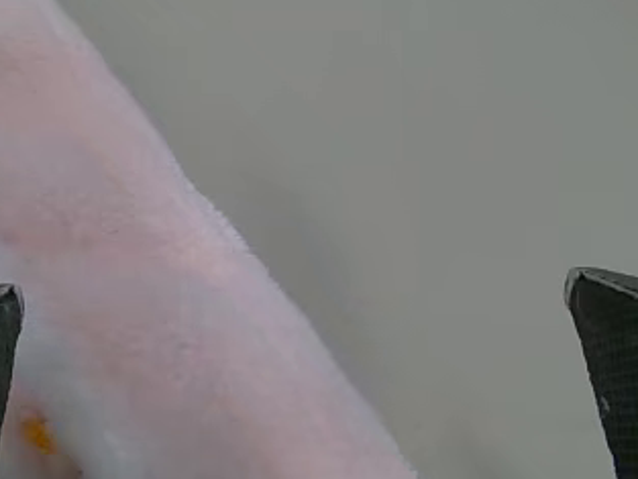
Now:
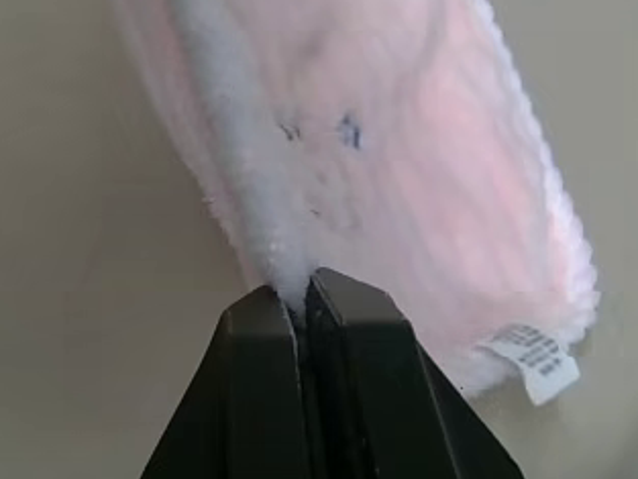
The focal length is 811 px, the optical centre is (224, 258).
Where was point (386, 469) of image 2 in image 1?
on the gripper
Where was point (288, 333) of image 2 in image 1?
on the gripper
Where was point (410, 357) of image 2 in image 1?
on the gripper
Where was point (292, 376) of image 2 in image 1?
on the gripper
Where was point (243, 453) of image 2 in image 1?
on the gripper
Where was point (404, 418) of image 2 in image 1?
on the gripper
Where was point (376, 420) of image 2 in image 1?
on the gripper
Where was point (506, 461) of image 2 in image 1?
on the gripper
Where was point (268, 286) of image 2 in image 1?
on the gripper
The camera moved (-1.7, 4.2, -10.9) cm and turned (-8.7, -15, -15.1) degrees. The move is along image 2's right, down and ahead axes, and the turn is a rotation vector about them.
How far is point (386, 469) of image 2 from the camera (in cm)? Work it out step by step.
Match in image 1: it moves with the camera, so can't triangulate
Estimated depth: about 6.2 cm
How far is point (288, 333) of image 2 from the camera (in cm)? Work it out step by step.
Match in image 1: it moves with the camera, so can't triangulate
Estimated depth: about 7.7 cm
